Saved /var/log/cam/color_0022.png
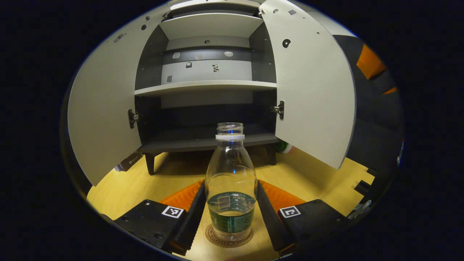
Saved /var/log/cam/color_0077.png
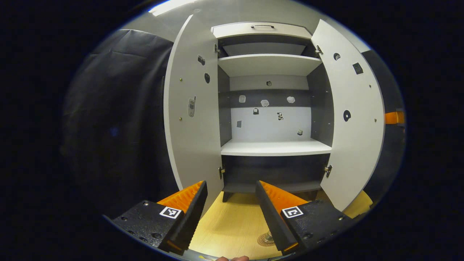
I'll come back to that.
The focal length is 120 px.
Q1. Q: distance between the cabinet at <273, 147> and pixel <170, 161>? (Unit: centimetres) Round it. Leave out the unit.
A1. 42

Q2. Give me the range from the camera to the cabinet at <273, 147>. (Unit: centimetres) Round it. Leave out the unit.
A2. 48

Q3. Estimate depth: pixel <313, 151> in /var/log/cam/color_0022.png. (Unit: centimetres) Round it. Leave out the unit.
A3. 21

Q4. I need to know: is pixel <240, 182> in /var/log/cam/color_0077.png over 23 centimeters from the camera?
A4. Yes.

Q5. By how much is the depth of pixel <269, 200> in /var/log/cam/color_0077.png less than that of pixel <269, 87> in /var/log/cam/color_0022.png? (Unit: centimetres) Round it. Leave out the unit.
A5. 24

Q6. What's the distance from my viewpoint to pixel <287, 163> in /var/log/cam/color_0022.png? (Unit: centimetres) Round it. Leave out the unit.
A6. 42

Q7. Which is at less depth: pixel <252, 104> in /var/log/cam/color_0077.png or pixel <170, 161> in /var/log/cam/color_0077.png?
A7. pixel <170, 161> in /var/log/cam/color_0077.png

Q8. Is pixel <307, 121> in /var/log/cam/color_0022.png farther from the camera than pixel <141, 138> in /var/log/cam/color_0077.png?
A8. No.

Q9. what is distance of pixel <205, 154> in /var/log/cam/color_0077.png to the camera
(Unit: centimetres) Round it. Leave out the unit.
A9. 32

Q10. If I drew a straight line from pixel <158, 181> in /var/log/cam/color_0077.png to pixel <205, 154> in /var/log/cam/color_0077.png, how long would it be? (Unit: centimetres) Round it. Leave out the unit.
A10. 67

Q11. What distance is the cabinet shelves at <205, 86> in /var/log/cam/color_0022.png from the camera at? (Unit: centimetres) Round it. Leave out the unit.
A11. 30

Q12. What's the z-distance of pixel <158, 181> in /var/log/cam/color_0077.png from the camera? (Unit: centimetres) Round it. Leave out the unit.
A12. 66

